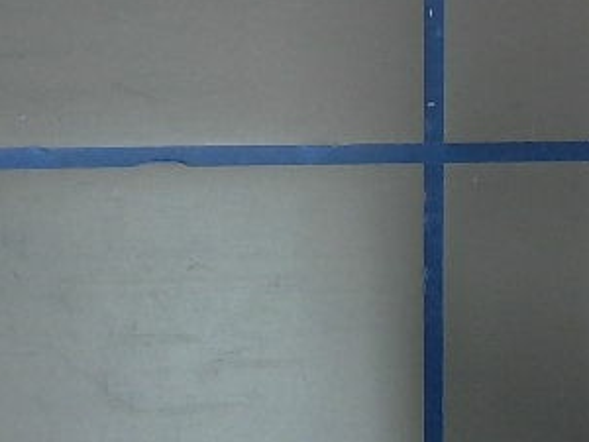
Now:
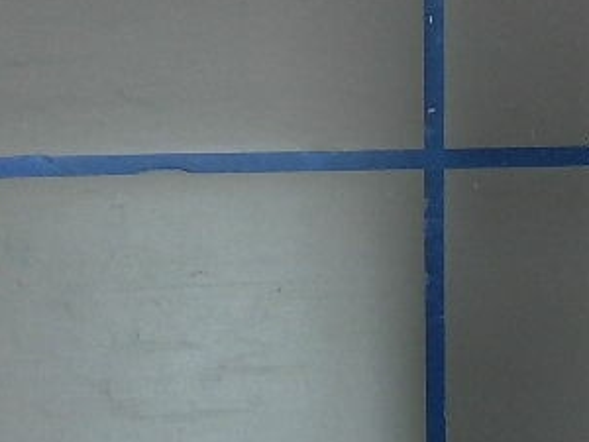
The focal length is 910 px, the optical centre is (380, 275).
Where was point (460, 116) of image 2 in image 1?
[460, 111]
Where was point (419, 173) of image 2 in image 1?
[418, 168]
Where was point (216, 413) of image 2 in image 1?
[214, 407]
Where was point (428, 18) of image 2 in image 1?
[429, 12]
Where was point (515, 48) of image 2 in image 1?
[515, 42]
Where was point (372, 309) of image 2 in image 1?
[370, 303]
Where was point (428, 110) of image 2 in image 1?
[428, 104]
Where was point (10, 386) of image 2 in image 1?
[7, 378]
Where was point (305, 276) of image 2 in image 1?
[303, 270]
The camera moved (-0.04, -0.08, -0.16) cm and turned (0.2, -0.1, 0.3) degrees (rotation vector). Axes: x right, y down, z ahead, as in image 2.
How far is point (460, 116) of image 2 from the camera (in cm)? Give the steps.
Same point in image 1: (460, 111)
Lens distortion: small
Without the rotation = (460, 111) rotated by (-0.2, 0.1, -0.3) degrees = (461, 114)
Shift in y = 114 - 116 = -2 px, too small to triangulate
Estimated depth: about 44.7 cm
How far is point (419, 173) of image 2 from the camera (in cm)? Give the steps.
Same point in image 1: (418, 168)
Lens distortion: small
Without the rotation = (418, 168) rotated by (-0.2, 0.1, -0.3) degrees = (419, 171)
Shift in y = 171 - 173 = -2 px, too small to triangulate
Estimated depth: about 45.1 cm
